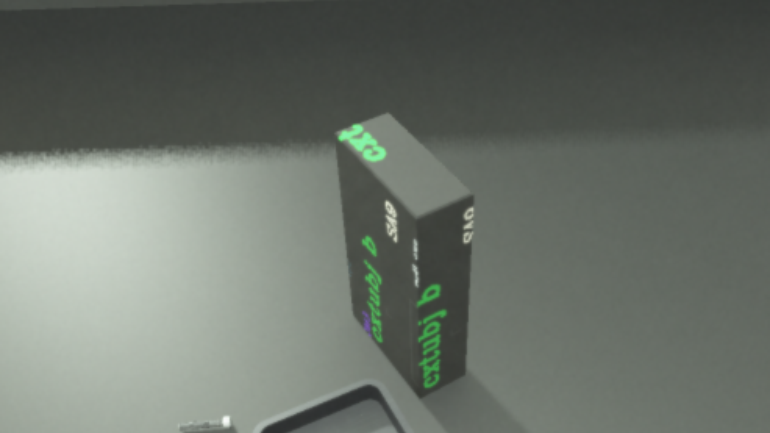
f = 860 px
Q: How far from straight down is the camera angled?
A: 48°
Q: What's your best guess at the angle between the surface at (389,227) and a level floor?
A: 90°
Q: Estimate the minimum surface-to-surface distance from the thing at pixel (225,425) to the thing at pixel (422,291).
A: 3.4 in
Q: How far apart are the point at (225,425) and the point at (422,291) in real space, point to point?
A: 5.0 in
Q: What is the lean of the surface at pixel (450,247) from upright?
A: 0°
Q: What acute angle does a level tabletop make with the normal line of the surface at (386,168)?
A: 90°
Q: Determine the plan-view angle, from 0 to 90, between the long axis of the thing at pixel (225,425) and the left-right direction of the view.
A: 3°
